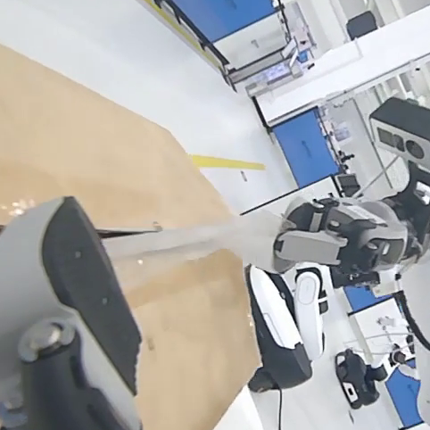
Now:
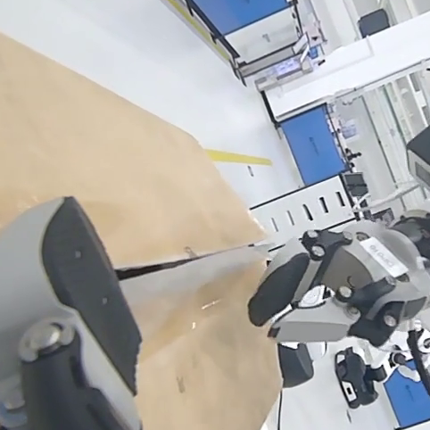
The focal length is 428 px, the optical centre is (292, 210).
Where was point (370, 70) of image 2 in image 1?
[360, 72]
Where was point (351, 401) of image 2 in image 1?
[353, 401]
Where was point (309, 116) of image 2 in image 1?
[300, 120]
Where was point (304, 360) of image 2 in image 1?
[302, 360]
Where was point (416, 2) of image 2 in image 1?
[402, 3]
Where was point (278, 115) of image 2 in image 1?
[270, 120]
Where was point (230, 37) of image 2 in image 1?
[219, 44]
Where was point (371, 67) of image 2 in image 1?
[360, 69]
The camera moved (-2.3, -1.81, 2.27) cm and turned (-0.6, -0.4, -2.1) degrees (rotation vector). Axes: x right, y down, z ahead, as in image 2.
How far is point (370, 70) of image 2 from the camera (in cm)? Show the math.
Match in image 1: (360, 72)
Lens distortion: small
Corrected for the turn = (360, 72) rotated by (0.6, 0.4, 2.1) degrees = (368, 70)
Disparity in x = 368 − 370 = -2 px, too small to triangulate
Estimated depth ≈ 544.6 cm
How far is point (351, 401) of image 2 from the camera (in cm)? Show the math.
Match in image 1: (353, 401)
Lens distortion: small
Corrected for the turn = (353, 401) rotated by (0.6, 0.4, 2.1) degrees = (349, 398)
Disparity in y = 398 − 401 = -3 px, too small to triangulate
Estimated depth ≈ 419.7 cm
